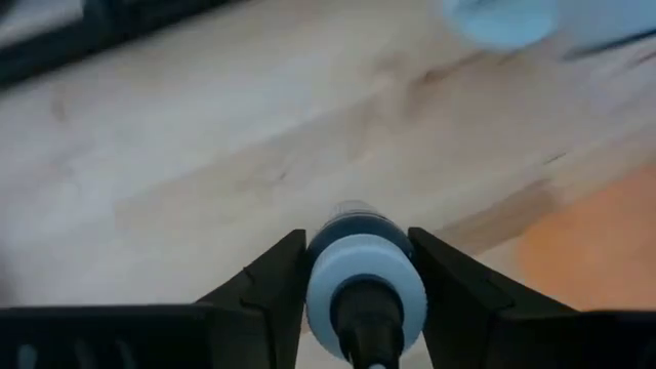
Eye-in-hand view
The distance from the fingertips to the pale cap at column 366, row 258 is 0.033 metres.
